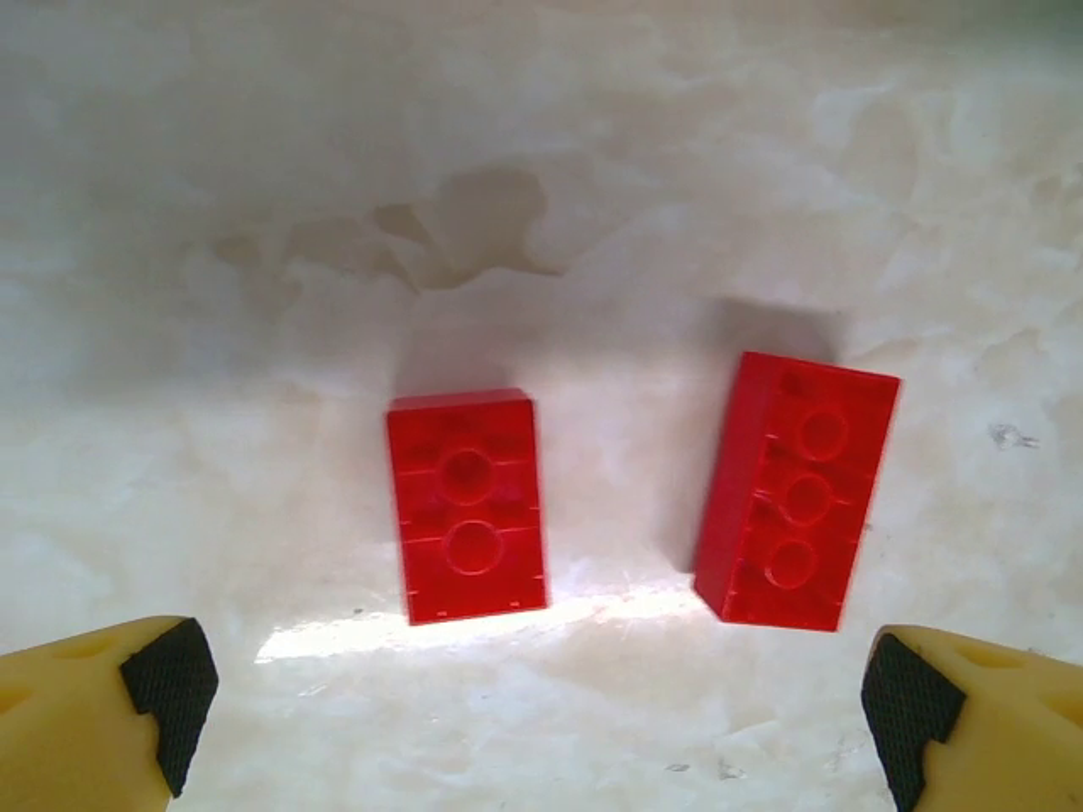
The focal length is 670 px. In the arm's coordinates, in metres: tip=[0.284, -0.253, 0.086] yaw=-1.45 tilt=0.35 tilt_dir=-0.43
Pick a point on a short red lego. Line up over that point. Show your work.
Short red lego: at (466, 504)
Spot straight below the gripper: (489, 532)
Error right in the image ≈ -0.004 m
Error up in the image ≈ 0.007 m
Image right, in the arm's axes = (cos(yaw), sin(yaw)) = (cos(-1.45), sin(-1.45)) = (0.121, -0.993)
Image up, in the arm's axes = (-sin(yaw), cos(yaw)) = (0.993, 0.121)
Move = error right × image right + error up × image up = -0.004 × (0.121, -0.993) + 0.007 × (0.993, 0.121) = (0.006, 0.005) m
Goal = tip + move = (0.284, -0.253) + (0.006, 0.005) = (0.290, -0.248) m
Length of the move = √(0.006² + 0.005²) = 0.008 m
Already lined up (within 0.02 m)? 0.008 < 0.02, so yes
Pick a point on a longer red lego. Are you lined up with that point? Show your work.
Longer red lego: at (796, 491)
Spot straight below the gripper: (489, 532)
Error right in the image ≈ 0.072 m
Error up in the image ≈ 0.006 m
Image right, in the arm's axes = (cos(yaw), sin(yaw)) = (cos(-1.45), sin(-1.45)) = (0.121, -0.993)
Image up, in the arm's axes = (-sin(yaw), cos(yaw)) = (0.993, 0.121)
Move = error right × image right + error up × image up = 0.072 × (0.121, -0.993) + 0.006 × (0.993, 0.121) = (0.015, -0.071) m
Goal = tip + move = (0.284, -0.253) + (0.015, -0.071) = (0.299, -0.324) m
Length of the move = √(0.015² + (-0.071)²) = 0.073 m
Lined up (within 0.02 m)? 0.073 ≥ 0.02, so no
